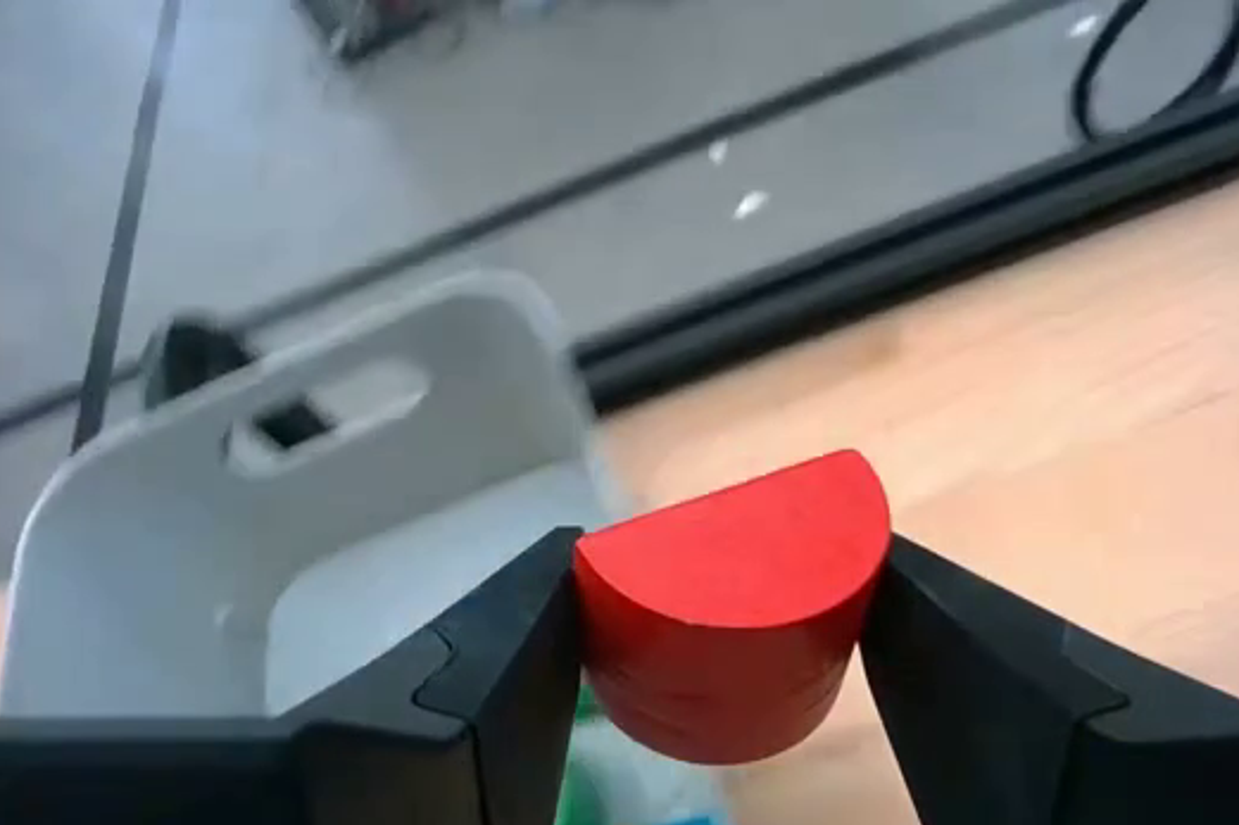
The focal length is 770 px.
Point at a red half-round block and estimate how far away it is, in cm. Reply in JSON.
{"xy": [733, 571], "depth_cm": 8.6}
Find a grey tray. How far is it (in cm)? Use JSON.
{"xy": [205, 548], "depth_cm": 22.0}
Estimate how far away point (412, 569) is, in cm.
24.5
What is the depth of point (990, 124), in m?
1.39
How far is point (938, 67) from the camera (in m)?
1.50
